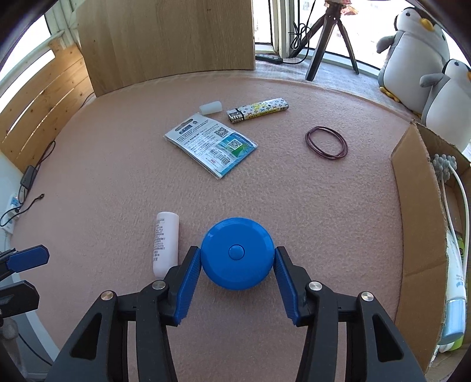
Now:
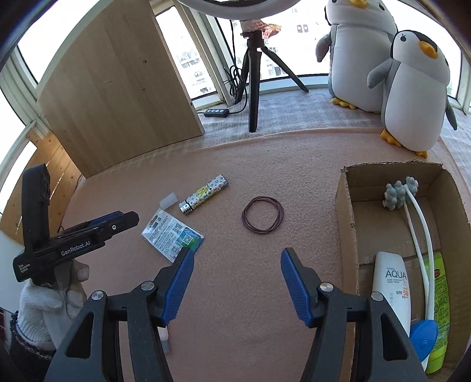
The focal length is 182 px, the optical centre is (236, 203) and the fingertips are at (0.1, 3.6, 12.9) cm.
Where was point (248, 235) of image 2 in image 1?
[313, 156]
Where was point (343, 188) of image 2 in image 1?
[412, 138]
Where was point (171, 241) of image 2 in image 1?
[210, 143]
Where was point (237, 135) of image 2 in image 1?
[293, 78]
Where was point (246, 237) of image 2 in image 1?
[310, 157]
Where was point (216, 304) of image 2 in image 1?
[267, 228]
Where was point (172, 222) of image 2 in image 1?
[215, 126]
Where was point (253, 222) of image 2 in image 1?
[318, 146]
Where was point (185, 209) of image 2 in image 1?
[235, 116]
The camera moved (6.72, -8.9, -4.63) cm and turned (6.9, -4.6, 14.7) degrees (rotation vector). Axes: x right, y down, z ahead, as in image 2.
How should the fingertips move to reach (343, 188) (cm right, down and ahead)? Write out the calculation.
Same point in image 1: (412, 138)
Lens distortion: too large to triangulate
Estimated depth ≈ 15.1 cm
Right of the camera ≈ 10.1 cm
Down from the camera ≈ -1.5 cm
From the fingertips = (right, down, depth) − fingertips = (10.1, -1.5, 15.1) − (0.1, 3.6, 12.9) = (10.0, -5.1, 2.2) cm
Between the fingers? no
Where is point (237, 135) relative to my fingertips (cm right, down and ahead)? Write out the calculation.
Same point in image 1: (293, 78)
Lens distortion: too large to triangulate
Estimated depth ≈ 33.2 cm
Right of the camera ≈ 0.2 cm
Down from the camera ≈ -13.3 cm
From the fingertips = (right, down, depth) − fingertips = (0.2, -13.3, 33.2) − (0.1, 3.6, 12.9) = (0.1, -16.9, 20.3) cm
Between the fingers? no
